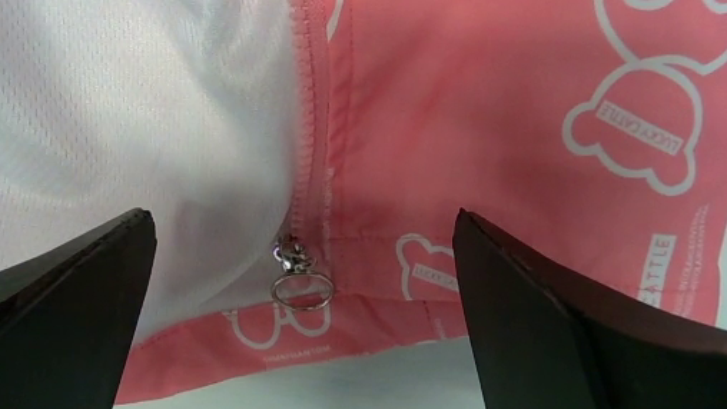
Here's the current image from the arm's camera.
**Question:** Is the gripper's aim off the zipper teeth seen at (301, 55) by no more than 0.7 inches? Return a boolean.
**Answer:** false

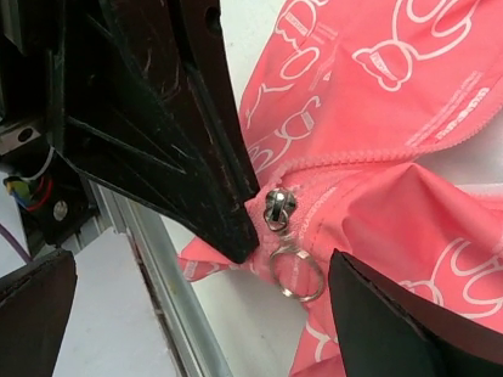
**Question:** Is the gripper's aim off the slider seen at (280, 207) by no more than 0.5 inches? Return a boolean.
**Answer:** false

